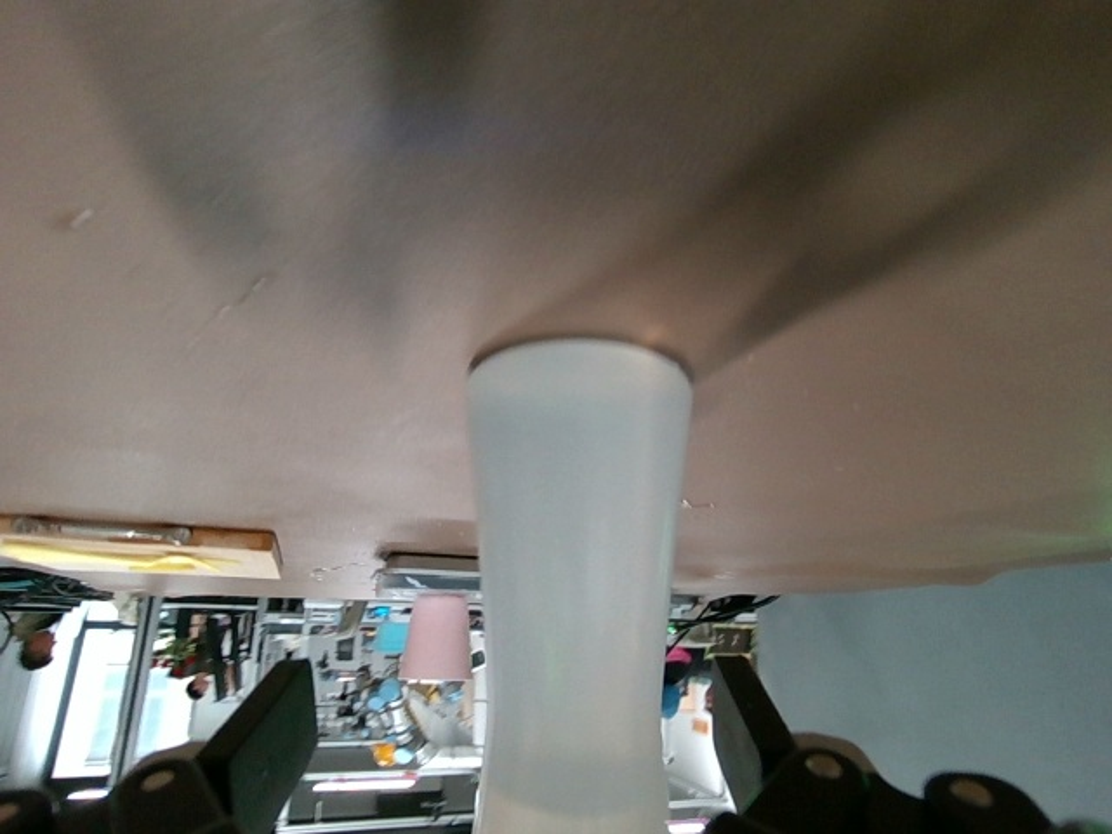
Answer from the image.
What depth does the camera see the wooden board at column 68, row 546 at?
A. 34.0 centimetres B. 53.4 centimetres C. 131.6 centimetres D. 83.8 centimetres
B.
